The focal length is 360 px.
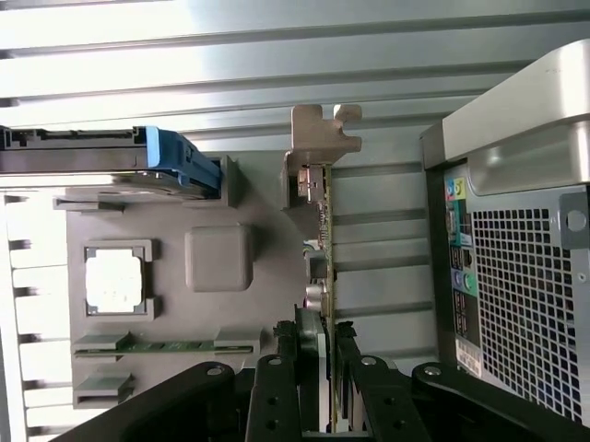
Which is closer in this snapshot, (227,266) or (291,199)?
(227,266)

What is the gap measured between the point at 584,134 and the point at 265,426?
166 millimetres

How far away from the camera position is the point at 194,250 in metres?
0.161

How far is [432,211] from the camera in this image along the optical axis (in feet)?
0.951

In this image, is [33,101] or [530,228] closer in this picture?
[530,228]

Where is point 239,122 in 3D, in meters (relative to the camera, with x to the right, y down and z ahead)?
(-0.046, -0.087, 0.306)

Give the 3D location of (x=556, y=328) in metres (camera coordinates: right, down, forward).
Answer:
(0.131, 0.051, 0.179)

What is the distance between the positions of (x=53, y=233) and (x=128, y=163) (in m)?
0.209

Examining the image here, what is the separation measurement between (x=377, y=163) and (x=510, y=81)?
137 mm

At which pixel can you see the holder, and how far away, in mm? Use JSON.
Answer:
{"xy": [258, 193], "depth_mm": 302}

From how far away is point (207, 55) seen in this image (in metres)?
0.304

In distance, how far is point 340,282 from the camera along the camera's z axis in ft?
1.013

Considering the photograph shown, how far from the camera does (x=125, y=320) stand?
28.8 cm

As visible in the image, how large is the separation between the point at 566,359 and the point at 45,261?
370 mm

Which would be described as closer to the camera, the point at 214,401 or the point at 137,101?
the point at 214,401

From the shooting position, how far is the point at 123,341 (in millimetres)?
289

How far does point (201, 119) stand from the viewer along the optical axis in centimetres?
30.6

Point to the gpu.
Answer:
(325, 231)

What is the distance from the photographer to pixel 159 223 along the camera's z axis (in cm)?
30.0
